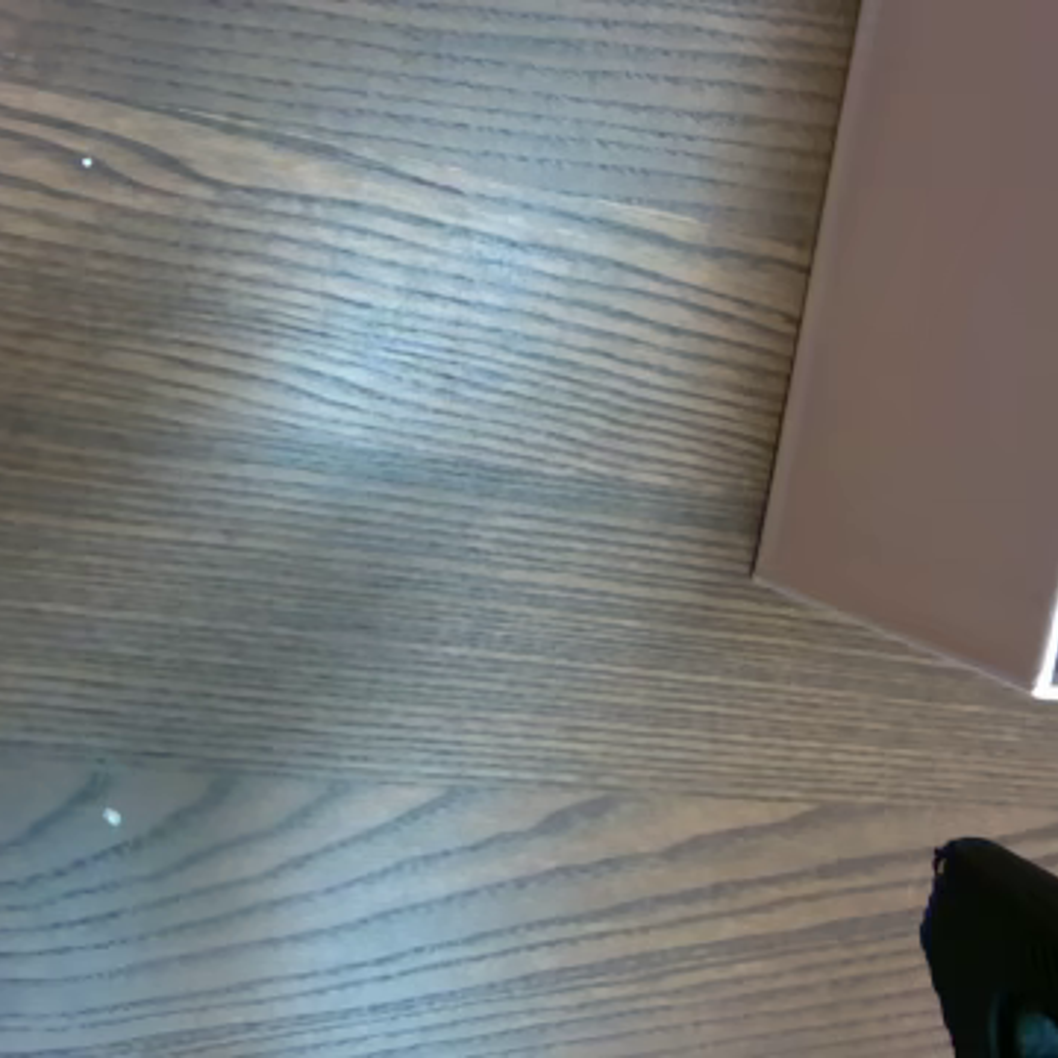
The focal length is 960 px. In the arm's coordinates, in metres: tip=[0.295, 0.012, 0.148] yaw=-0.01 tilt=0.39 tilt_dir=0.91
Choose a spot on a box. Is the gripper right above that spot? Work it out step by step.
Box: pixel (985, 454)
Spot straight below the gripper: (312, 571)
Offset right in the picture ≈ 0.132 m
Offset up in the picture ≈ 0.035 m
Picture right, in the arm's axes = (cos(yaw), sin(yaw)) = (cos(-0.01), sin(-0.01)) = (1.000, -0.010)
Picture up, in the arm's axes = (-sin(yaw), cos(yaw)) = (0.010, 1.000)
Move = offset right * picture right + offset up * picture up = 0.132 * (1.000, -0.010) + 0.035 * (0.010, 1.000) = (0.132, 0.034) m
Target = tip + move = (0.295, 0.012) + (0.132, 0.034) = (0.427, 0.046) m
Distance to move = sqrt(0.132^2 + 0.034^2) = 0.136 m
Lined up (within 0.02 m)? 0.136 >= 0.02, so no
